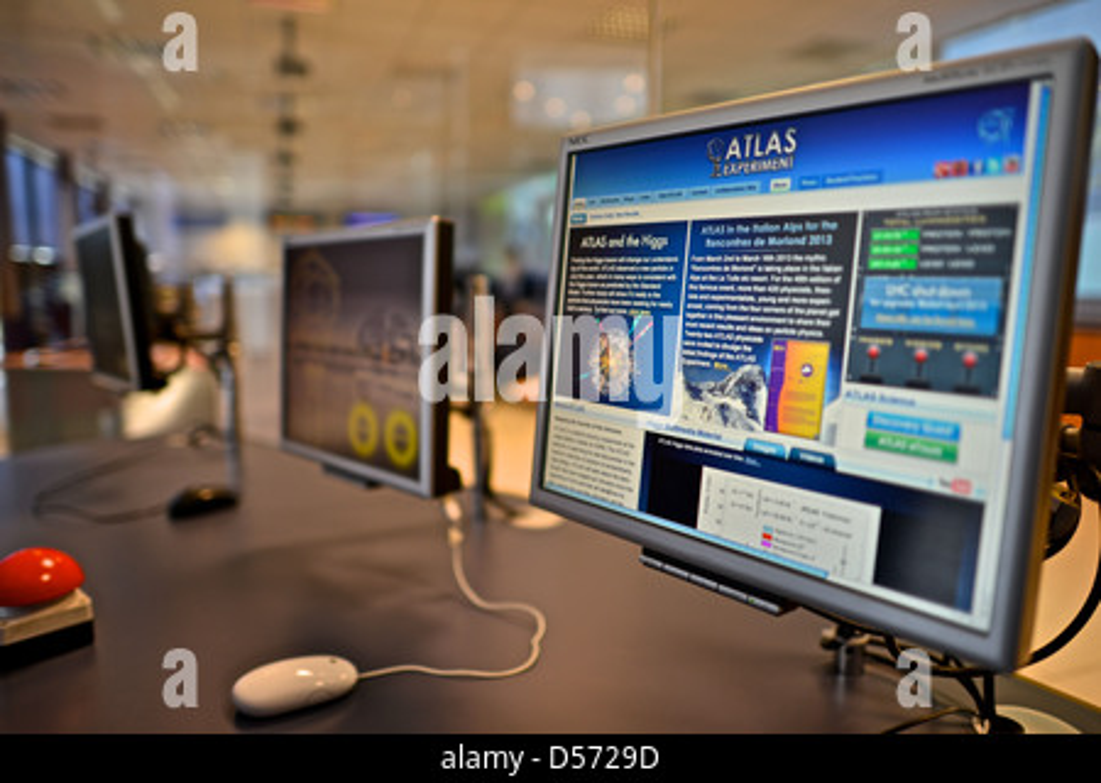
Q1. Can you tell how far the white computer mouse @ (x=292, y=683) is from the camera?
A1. Roughly 72.1 cm.

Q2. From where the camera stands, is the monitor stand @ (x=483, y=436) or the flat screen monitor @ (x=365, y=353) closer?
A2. Going with the flat screen monitor.

